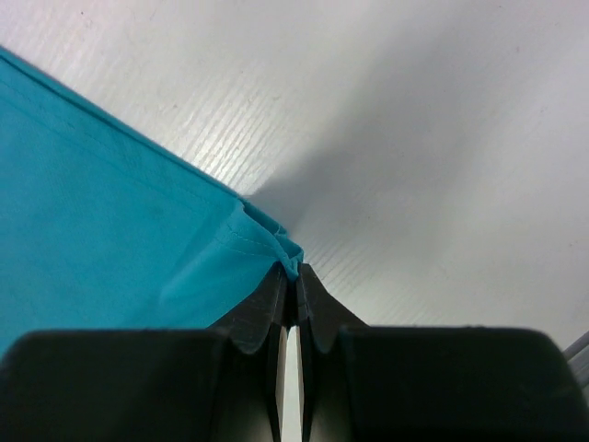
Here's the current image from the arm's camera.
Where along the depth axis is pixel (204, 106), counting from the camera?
Close to 175 millimeters.
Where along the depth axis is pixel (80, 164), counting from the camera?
Close to 178 millimeters.
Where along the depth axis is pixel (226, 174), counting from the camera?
Close to 184 millimeters.
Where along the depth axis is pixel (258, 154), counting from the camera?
Close to 181 millimeters.
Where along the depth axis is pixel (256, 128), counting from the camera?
Close to 177 millimeters.
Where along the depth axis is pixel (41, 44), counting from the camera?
Close to 170 millimeters.
